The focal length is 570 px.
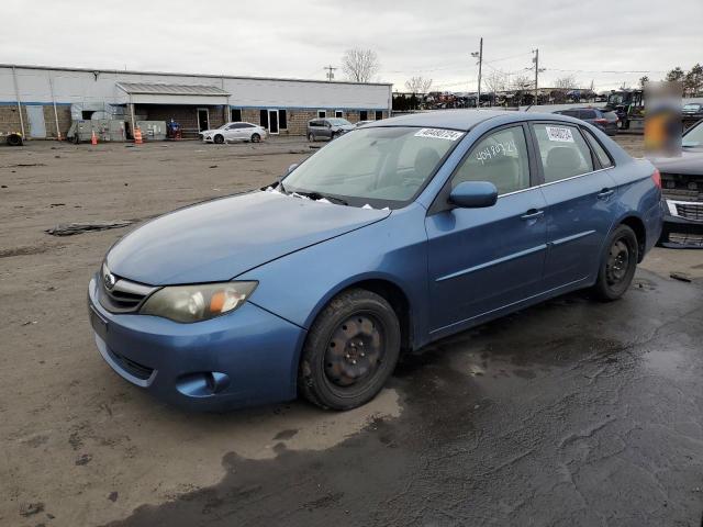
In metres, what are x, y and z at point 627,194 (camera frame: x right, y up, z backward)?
(2.37, 0.59, -4.88)

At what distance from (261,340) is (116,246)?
139 cm

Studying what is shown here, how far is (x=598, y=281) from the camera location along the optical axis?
4.92 m

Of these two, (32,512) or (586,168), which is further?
(586,168)

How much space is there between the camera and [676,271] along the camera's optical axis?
244 inches

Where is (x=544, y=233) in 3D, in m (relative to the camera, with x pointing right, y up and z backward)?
(1.40, 0.22, -4.12)

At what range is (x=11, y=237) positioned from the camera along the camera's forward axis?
7.77 meters

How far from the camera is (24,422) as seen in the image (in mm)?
3139

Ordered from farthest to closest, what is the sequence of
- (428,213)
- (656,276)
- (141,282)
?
1. (656,276)
2. (428,213)
3. (141,282)

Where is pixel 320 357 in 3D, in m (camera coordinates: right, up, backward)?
(-0.17, -0.50, -3.02)

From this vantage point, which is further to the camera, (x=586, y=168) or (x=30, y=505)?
(x=586, y=168)

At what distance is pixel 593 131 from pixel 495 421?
2.98m

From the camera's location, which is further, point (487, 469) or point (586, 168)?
point (586, 168)

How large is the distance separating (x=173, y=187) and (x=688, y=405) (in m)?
12.1

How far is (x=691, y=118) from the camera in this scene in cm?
2486

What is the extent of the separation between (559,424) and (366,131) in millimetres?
2609

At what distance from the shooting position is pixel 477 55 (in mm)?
64625

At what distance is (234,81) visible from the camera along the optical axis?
48.3 metres

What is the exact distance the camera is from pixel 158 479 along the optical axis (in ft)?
8.82

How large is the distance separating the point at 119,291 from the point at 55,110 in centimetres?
4399

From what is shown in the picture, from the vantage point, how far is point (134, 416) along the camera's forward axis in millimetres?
3199

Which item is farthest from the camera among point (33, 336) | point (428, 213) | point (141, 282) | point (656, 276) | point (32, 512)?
point (656, 276)

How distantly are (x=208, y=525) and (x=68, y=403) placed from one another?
1437 millimetres
